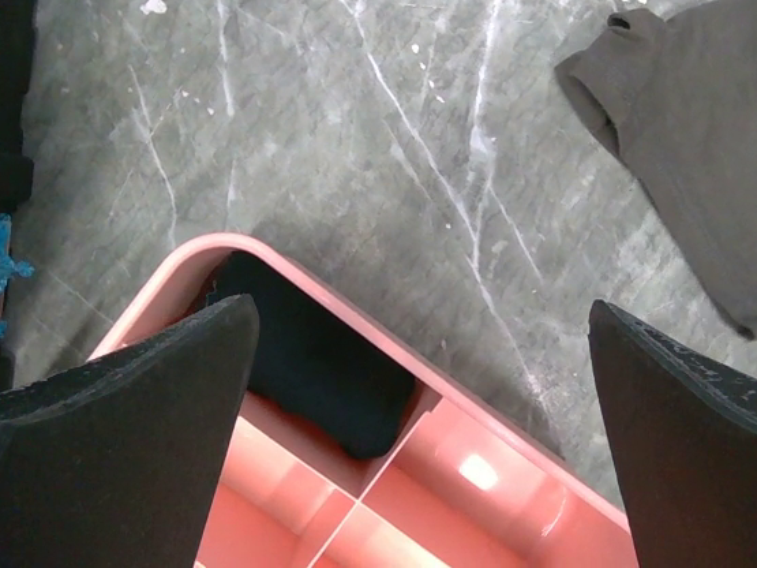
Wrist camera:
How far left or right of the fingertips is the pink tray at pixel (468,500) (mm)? 19 right
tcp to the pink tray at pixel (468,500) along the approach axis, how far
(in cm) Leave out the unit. 1.1
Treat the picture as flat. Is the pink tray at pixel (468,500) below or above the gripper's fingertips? below
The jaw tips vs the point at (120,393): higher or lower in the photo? higher
